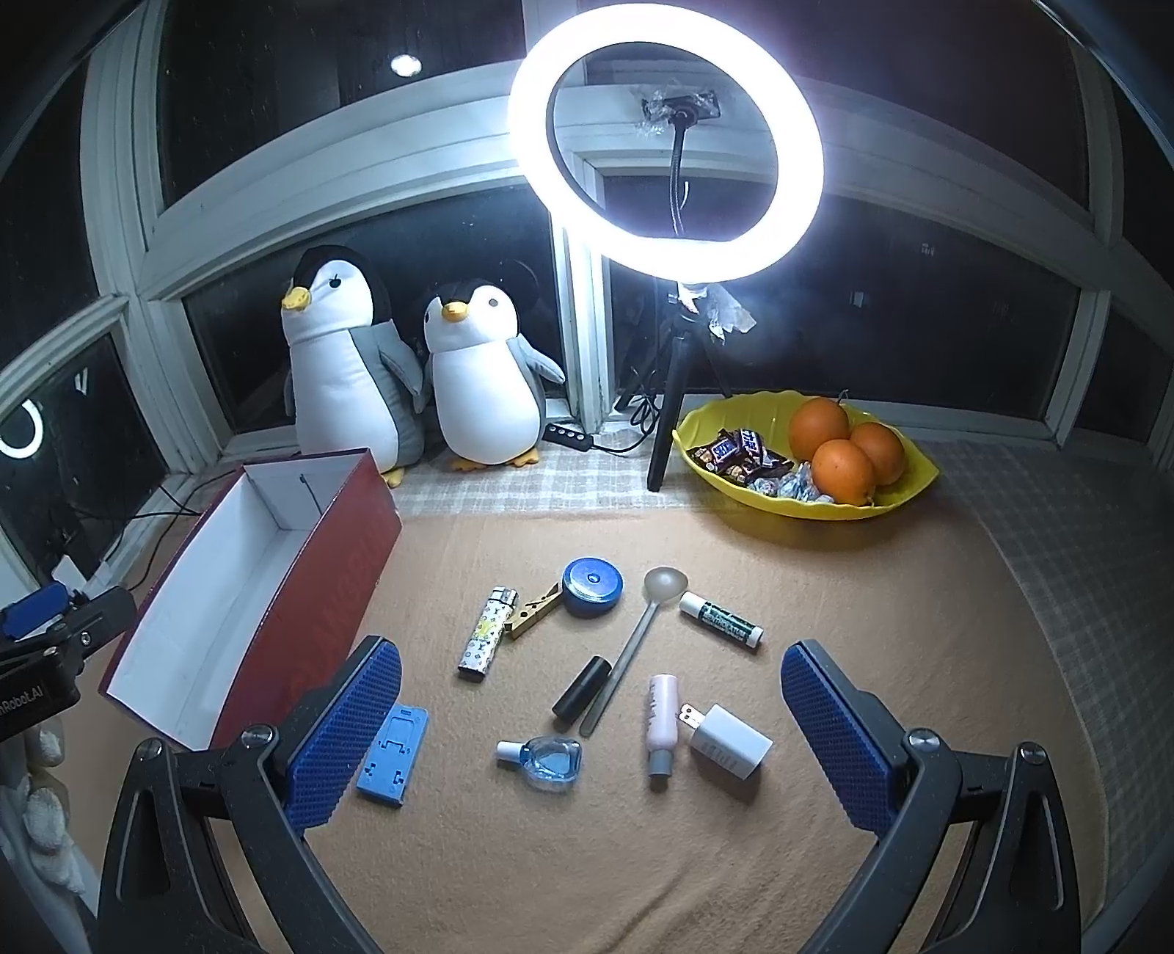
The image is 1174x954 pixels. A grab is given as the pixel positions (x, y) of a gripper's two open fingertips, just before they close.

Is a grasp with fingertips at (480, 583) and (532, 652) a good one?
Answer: Yes

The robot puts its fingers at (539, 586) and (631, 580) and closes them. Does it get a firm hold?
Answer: Yes

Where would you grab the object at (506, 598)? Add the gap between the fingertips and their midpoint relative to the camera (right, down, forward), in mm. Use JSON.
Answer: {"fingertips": [[520, 581], [554, 619]], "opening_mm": 50, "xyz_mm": [-43, 74, 369]}

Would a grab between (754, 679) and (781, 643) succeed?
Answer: No

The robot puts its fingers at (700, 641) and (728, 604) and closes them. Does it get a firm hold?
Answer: Yes

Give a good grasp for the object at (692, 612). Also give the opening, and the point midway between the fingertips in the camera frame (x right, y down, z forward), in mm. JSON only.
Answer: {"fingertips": [[708, 640], [729, 609]], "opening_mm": 35, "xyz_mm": [102, 89, 338]}

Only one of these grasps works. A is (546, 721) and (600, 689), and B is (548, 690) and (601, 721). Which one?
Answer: B

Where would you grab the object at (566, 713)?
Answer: [[562, 681], [605, 706]]

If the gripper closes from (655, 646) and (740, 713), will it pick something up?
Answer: No

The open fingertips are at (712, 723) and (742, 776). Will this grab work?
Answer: No

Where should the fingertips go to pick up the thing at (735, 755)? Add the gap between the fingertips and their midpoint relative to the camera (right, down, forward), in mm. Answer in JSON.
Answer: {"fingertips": [[688, 771], [749, 720]], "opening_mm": 56, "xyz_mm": [86, 154, 259]}

